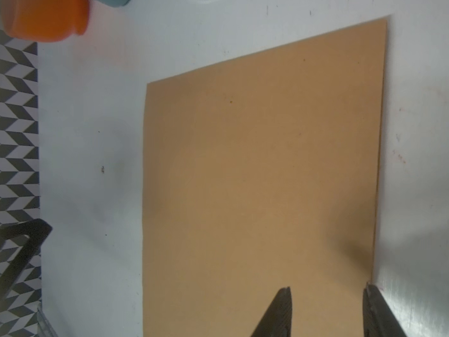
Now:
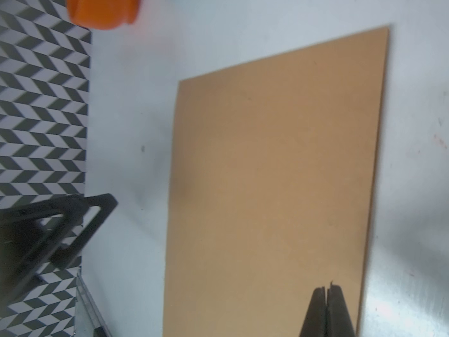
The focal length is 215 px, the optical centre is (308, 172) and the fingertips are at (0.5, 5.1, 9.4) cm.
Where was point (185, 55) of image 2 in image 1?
[146, 61]
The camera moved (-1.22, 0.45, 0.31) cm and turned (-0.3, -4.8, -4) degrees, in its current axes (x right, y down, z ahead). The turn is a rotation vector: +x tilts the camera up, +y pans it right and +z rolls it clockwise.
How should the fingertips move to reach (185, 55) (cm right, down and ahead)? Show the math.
Match in image 1: (146, 61)
Lens distortion: small
Corrected for the turn = (146, 61) rotated by (0.3, 4.8, 4) degrees = (180, 56)
Disparity in x = 180 − 185 = -5 px, too small to triangulate
Estimated depth ≈ 23.7 cm
Right of the camera ≈ -13.7 cm
Down from the camera ≈ -12.1 cm
From the fingertips = (right, down, depth) − fingertips = (-13.7, -12.1, 23.7) − (0.5, 5.1, 9.4) = (-14.2, -17.2, 14.3) cm
Between the fingers? no
